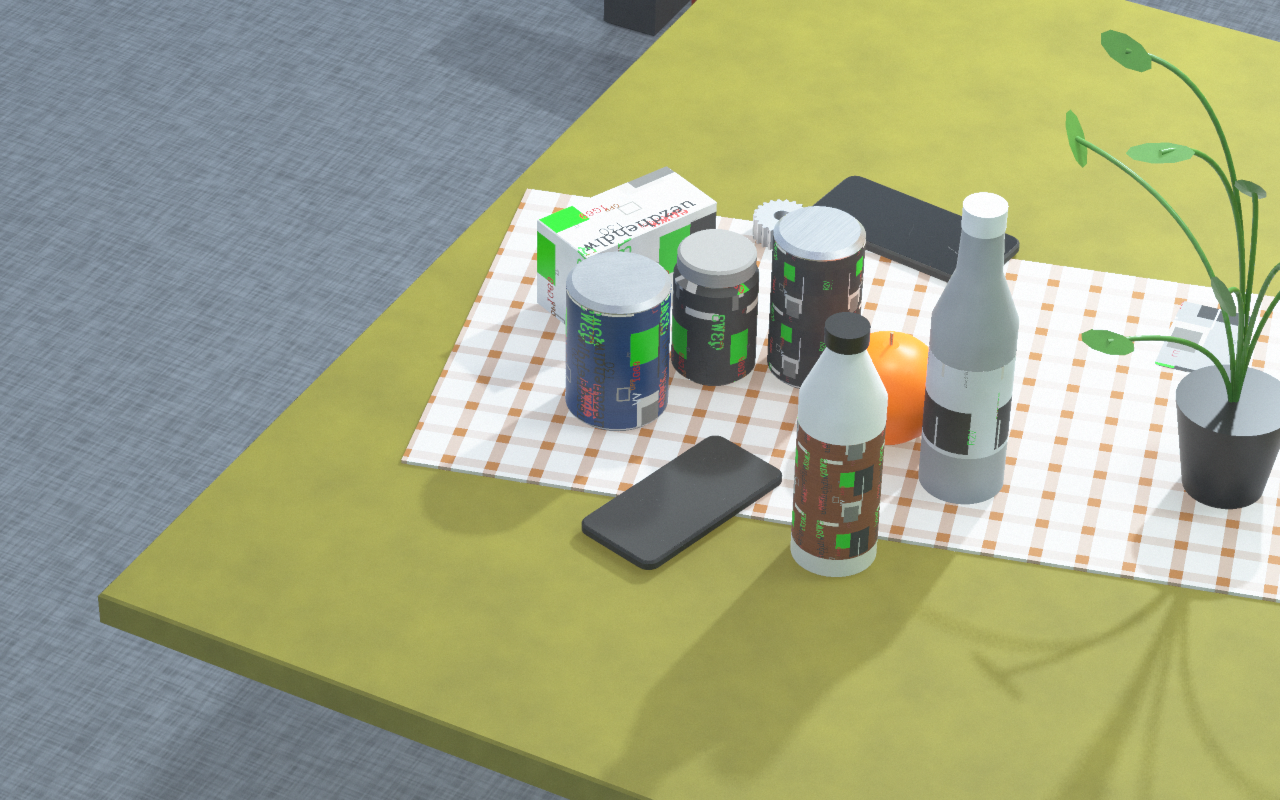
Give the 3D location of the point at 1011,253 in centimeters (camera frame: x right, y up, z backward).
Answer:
(28.3, 11.1, -276.2)

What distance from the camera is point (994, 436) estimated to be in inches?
98.38

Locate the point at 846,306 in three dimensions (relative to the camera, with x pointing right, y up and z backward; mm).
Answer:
(147, 67, -2588)

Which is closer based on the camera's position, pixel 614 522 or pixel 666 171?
pixel 614 522

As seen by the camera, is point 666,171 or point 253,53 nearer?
point 666,171

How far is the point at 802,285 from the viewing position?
257.2 cm

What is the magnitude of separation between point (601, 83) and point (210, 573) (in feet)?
6.555

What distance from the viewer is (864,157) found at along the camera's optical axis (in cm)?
288.2

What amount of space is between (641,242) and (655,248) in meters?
0.017

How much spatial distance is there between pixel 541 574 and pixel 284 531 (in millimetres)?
183

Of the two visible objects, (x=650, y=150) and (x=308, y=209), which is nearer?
(x=650, y=150)

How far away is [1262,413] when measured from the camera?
249.5cm

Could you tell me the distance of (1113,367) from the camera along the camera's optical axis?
265.9cm

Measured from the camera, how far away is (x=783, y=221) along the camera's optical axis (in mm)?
2586

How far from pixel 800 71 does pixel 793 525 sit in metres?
0.628

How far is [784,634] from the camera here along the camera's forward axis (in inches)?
95.23

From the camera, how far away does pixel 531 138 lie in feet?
14.037
